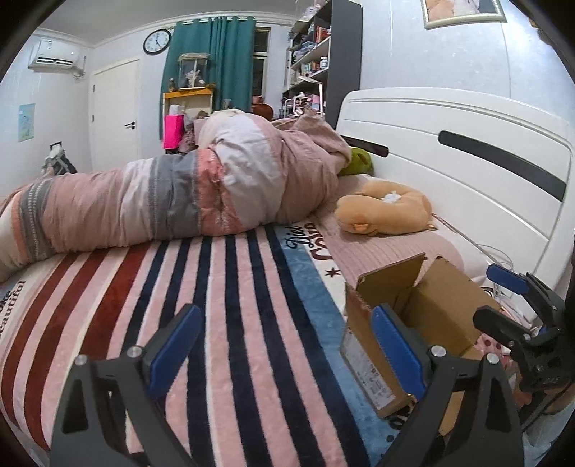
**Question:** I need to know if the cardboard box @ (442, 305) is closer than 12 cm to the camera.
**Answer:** no

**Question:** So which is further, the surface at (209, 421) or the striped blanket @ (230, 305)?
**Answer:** I'd go with the striped blanket @ (230, 305).

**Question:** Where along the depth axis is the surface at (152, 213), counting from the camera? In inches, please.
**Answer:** Approximately 20.6 in.

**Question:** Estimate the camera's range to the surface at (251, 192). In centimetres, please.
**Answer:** Depth: 58.1 cm.

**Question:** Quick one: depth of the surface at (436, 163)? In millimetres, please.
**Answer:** About 641 mm.

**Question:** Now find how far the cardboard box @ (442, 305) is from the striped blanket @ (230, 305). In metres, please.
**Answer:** About 0.387 m, straight-line.

